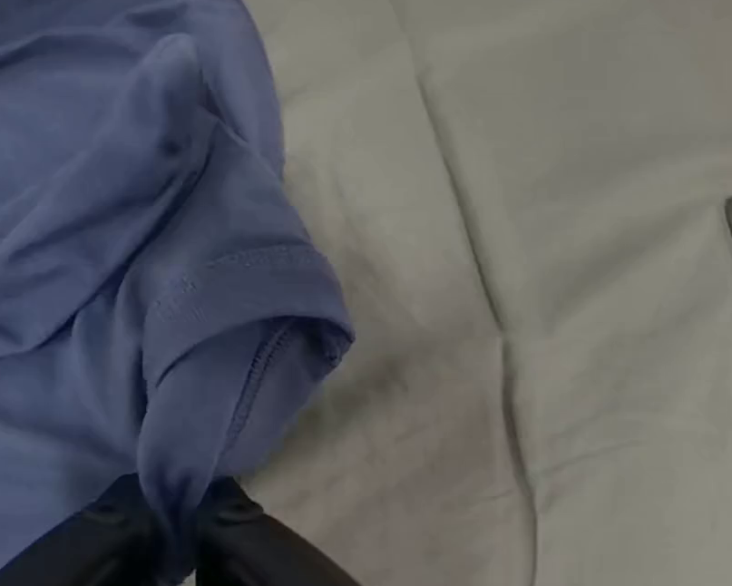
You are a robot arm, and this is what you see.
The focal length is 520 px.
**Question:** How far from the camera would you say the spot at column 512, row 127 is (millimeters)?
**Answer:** That's 234 mm.

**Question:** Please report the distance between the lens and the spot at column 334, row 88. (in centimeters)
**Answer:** Approximately 23.6 cm.

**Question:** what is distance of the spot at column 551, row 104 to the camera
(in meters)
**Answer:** 0.243 m from the camera.

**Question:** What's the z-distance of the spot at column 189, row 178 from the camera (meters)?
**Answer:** Maybe 0.172 m.

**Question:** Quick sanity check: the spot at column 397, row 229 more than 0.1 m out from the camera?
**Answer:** yes

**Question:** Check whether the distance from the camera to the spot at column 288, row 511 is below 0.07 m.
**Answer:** no

